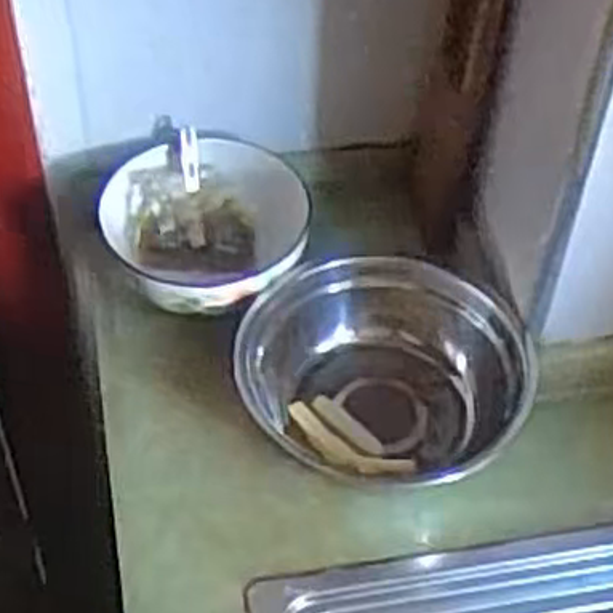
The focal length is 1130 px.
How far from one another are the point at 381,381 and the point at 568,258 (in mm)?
163

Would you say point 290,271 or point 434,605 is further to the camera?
point 290,271

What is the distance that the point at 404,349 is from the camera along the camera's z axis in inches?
32.34

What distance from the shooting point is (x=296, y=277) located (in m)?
0.815

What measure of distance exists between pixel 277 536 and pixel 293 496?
0.112 feet

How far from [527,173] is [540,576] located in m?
0.346

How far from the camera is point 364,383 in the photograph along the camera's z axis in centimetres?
82.4

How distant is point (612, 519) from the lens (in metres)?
0.777

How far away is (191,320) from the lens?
0.856 m

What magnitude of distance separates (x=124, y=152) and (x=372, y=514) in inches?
13.70

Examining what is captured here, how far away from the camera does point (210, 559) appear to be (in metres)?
0.731

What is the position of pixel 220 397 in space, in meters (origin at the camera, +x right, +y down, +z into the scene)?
(-0.063, 0.067, 0.822)

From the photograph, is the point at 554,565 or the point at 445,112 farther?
the point at 445,112

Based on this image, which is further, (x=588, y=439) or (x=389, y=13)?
(x=389, y=13)

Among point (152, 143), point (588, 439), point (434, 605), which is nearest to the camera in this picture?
point (434, 605)

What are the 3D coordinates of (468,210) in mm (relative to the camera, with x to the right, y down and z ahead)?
(136, -81, 964)

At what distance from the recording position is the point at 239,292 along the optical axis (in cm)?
80.1

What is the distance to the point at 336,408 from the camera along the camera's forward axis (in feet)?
2.668

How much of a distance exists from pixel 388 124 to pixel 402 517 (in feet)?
1.201

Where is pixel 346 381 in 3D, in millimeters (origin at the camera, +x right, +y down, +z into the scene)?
(29, 55, 827)

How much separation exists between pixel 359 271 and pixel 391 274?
23 millimetres

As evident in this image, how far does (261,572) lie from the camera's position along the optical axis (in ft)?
2.377

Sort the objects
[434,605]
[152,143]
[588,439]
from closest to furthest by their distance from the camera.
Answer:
[434,605]
[588,439]
[152,143]
